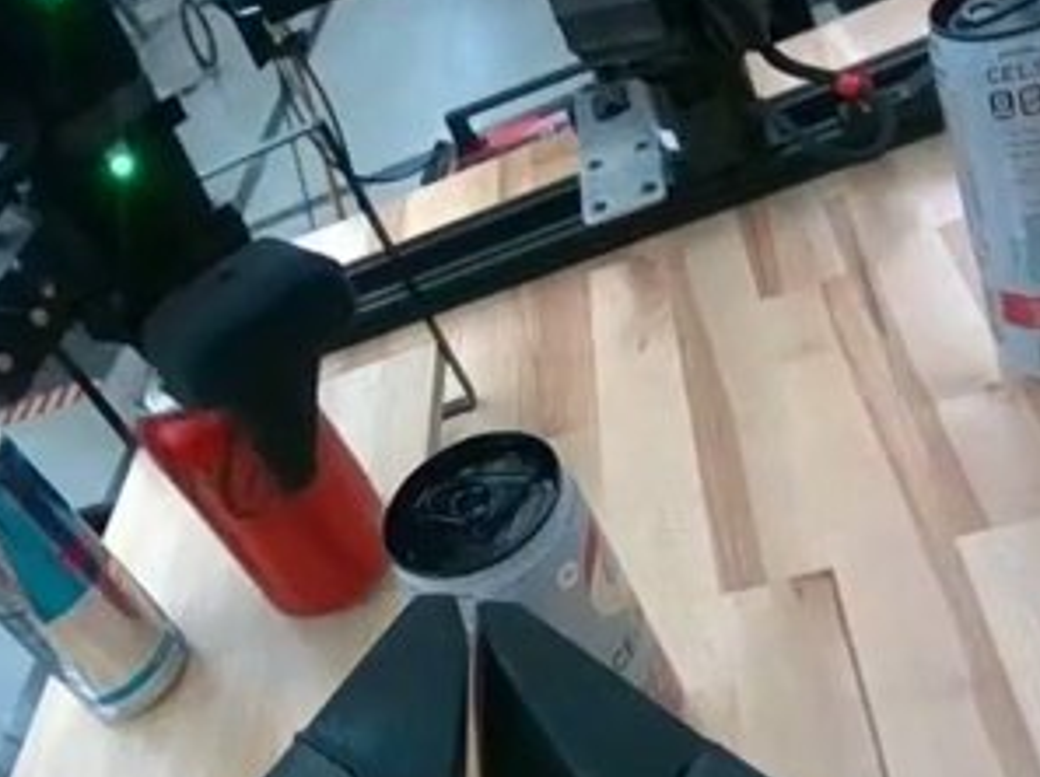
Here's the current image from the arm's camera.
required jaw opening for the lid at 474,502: 5 cm
